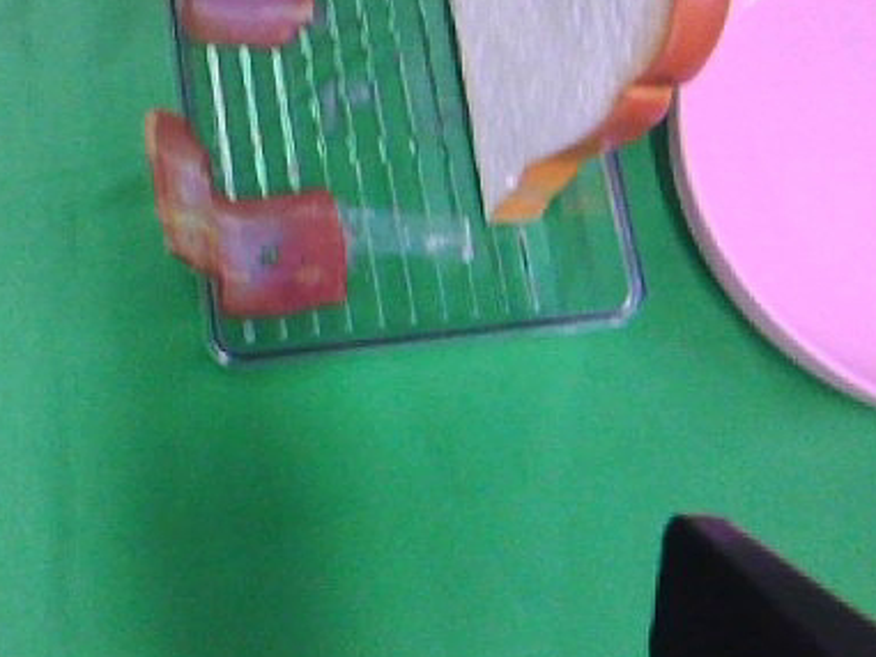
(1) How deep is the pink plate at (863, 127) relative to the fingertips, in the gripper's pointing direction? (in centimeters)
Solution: 32.2 cm.
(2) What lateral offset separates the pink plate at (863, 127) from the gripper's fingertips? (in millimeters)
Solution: 211 mm to the right.
